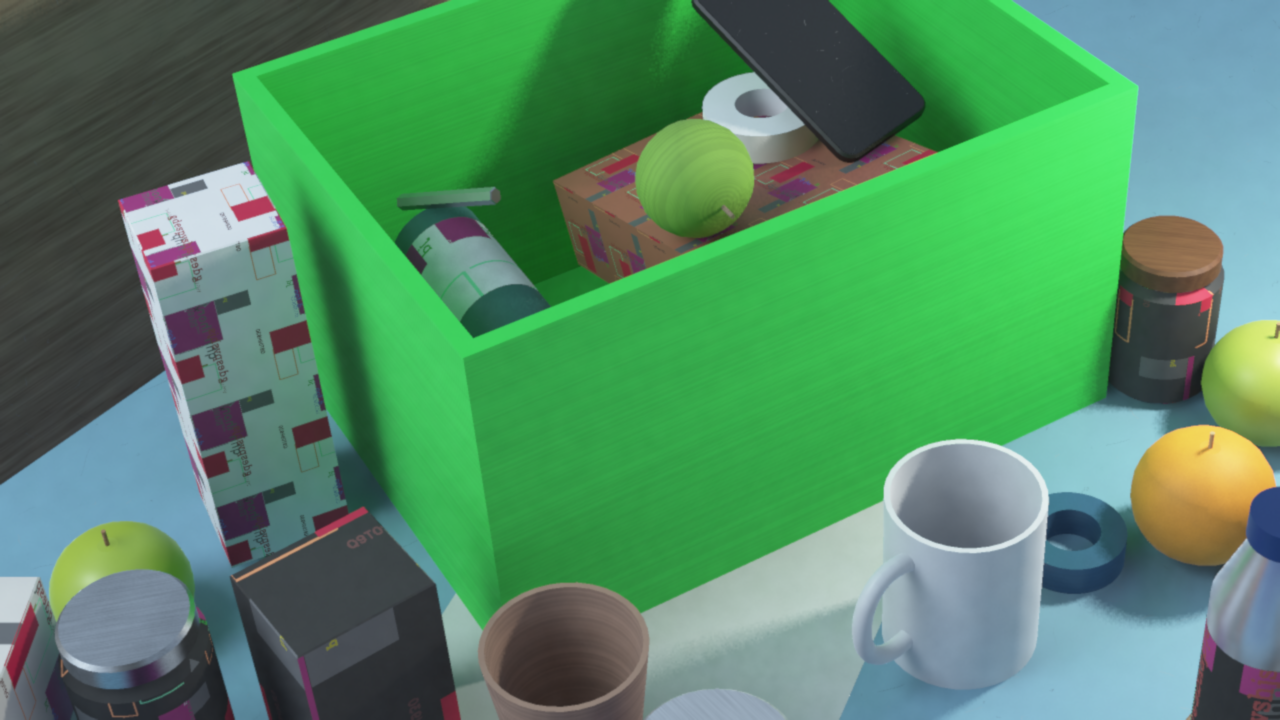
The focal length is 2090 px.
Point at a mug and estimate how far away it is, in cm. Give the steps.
Position in the image: (953, 590)
Edge pixels: (931, 683), (989, 443)
Span in the image = sqrt((989 - 931)**2 + (683 - 443)**2) = 247 px
Actual span ~ 12.8 cm
Distance = focal length * actual span / span in the image = 2090 * 12.8 / 247 = 108.3 cm
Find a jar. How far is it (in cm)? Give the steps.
Position in the image: (1165, 308)
Edge pixels: (1158, 403), (1177, 216)
Span in the image = sqrt((1177 - 1158)**2 + (403 - 216)**2) = 188 px
Actual span ~ 11.1 cm
Distance = focal length * actual span / span in the image = 2090 * 11.1 / 188 = 123.4 cm
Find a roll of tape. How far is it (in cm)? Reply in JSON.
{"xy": [757, 133], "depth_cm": 120.8}
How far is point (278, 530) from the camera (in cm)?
118.8
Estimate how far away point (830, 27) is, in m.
1.22
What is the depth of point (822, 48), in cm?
121.7
